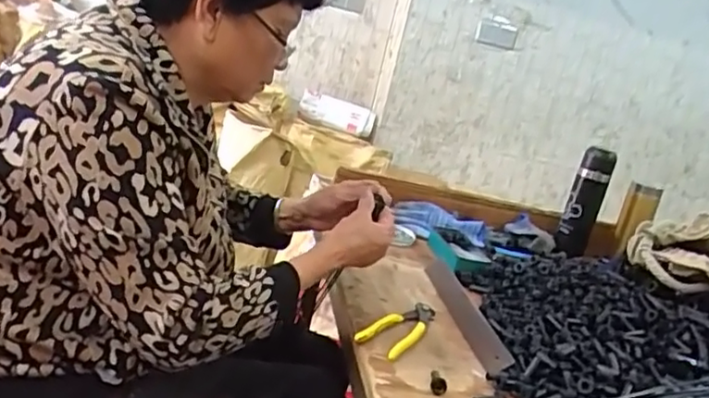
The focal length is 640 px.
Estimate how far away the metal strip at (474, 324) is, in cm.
92.7
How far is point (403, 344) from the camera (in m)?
0.826
